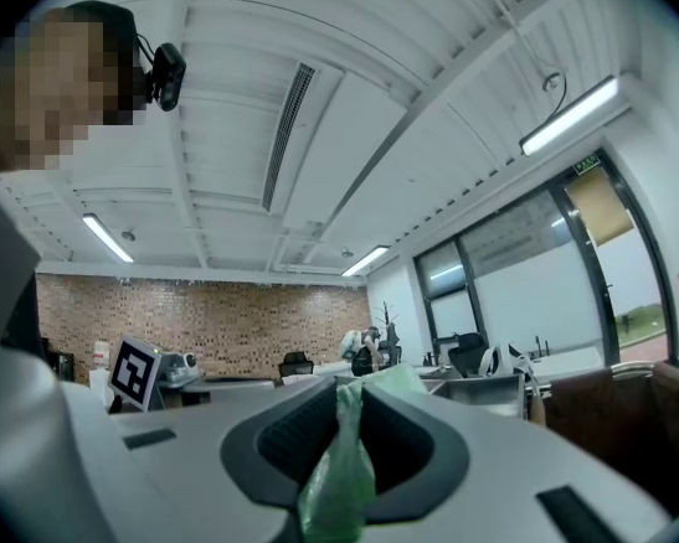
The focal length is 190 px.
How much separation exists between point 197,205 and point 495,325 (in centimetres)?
446.9

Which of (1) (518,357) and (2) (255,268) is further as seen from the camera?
(2) (255,268)

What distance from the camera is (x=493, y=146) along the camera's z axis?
1.637 metres

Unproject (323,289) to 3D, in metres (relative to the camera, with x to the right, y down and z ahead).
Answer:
(-0.376, 0.414, 4.328)

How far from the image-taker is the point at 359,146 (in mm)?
1355

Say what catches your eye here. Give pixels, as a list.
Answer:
- green wrapper (333, 490)

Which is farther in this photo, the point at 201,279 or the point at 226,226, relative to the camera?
the point at 201,279

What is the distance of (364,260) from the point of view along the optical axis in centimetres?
319.7

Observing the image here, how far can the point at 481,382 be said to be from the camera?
1.231 feet

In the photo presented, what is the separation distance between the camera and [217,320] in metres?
3.263

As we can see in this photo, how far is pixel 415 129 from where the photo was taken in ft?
4.541

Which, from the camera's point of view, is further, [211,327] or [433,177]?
[211,327]

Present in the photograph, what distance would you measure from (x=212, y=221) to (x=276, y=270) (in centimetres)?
160.3

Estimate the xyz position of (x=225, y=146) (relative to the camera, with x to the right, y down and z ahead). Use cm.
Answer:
(-110.5, -121.8, 152.0)

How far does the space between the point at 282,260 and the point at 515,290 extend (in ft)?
13.298

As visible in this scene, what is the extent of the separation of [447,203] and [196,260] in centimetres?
474.4

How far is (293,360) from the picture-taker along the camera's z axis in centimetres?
292.7

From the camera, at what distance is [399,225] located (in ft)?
10.233
